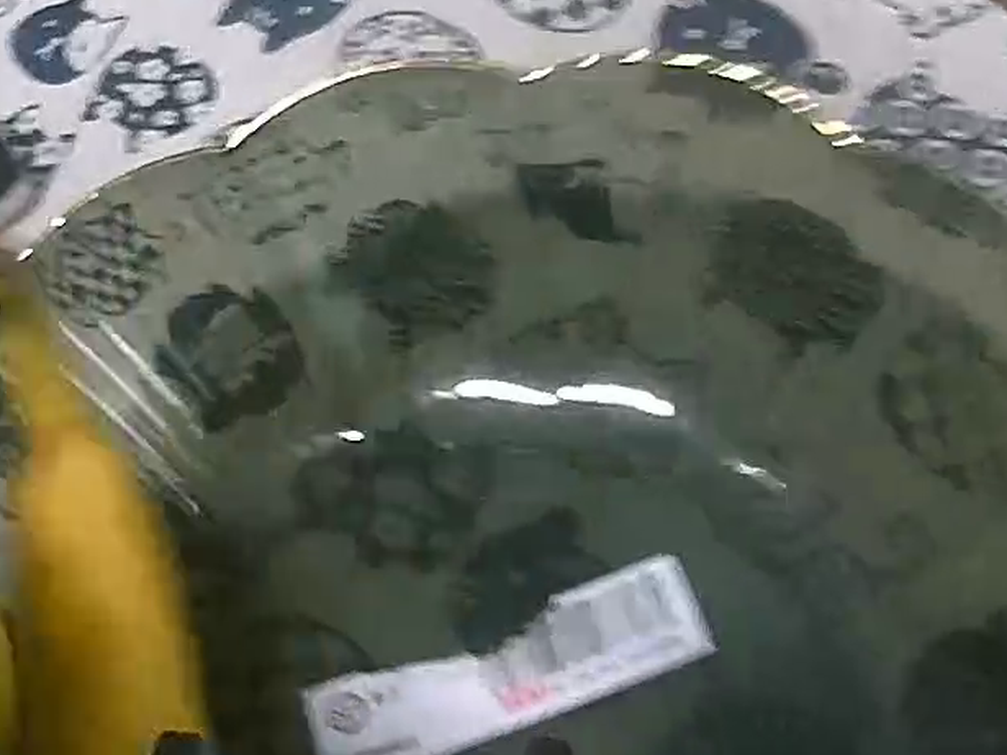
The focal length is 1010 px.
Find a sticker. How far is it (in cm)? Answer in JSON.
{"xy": [623, 628], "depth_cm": 17.9}
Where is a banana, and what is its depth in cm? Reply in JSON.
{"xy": [103, 619], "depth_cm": 15.3}
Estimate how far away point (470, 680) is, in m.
0.184
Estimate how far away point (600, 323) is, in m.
0.204
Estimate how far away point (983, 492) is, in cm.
16.7
